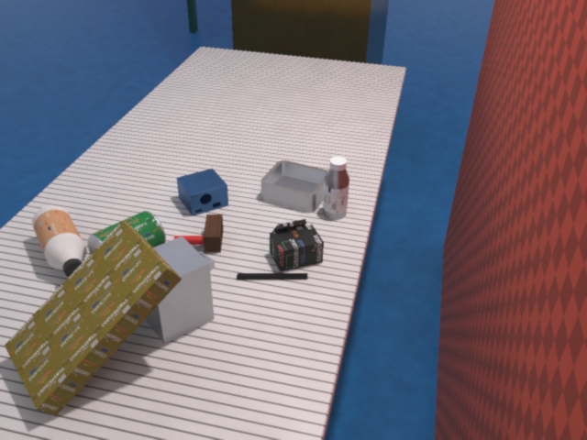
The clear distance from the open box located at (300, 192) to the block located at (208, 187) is 68 millimeters.
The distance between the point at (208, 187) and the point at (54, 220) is 280 millimeters.
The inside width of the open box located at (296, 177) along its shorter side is 89 millimeters.
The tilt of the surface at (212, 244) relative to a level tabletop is 90°.
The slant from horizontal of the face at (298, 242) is 2°.
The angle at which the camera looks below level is 35°.
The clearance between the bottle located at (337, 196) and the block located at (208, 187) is 185 millimeters.
